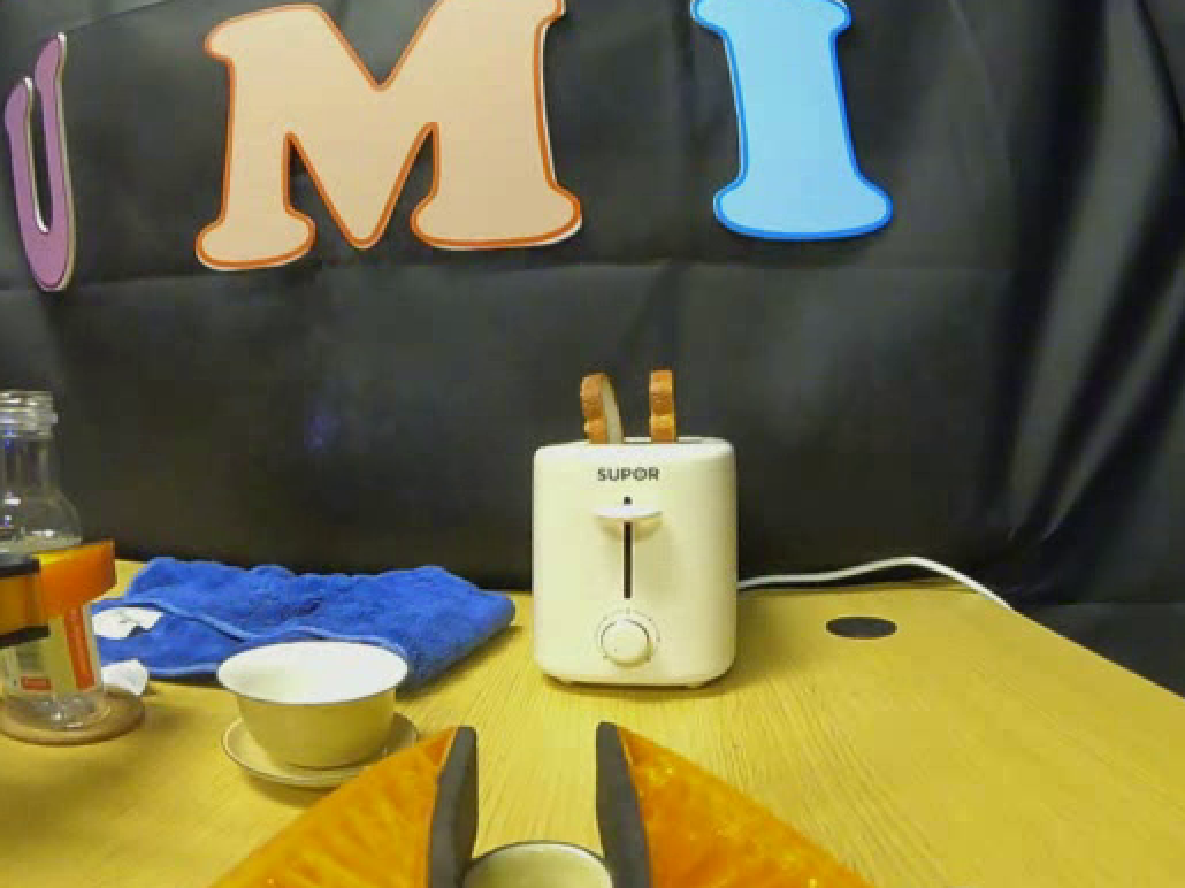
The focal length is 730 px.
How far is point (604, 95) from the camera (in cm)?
62.6
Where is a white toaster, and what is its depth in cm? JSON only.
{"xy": [629, 498], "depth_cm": 42.0}
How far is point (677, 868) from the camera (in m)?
0.086
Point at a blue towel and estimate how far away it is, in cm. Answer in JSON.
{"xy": [231, 608], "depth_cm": 50.4}
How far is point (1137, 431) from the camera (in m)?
0.529
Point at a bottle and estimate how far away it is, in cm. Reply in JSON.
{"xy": [26, 516], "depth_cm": 30.5}
